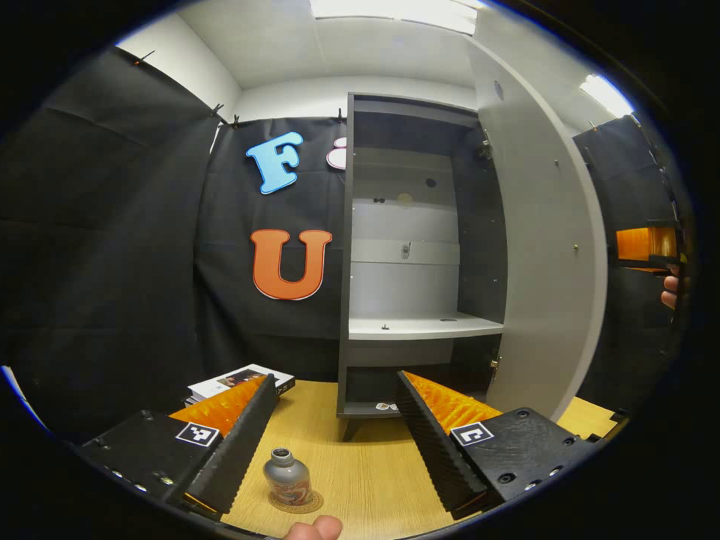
Depth estimate for the point at <183, 235>, please. Give it in cm. 68.0
Depth estimate for the cabinet door seen at <543, 248>, please. Give it in cm. 33.4
Depth estimate for the point at <436, 277>, please. Give it in cm. 67.3
Depth estimate for the point at <492, 242>, please. Give it in cm. 51.4
Depth estimate for the point at <398, 298>, please. Give it in cm. 67.7
Depth estimate for the point at <304, 437>, please. Give it in cm. 42.8
what depth is the point at <343, 253> at
Give it in cm. 40.6
What's the z-distance of the point at <478, 316> from the camera? Give it in cm. 55.5
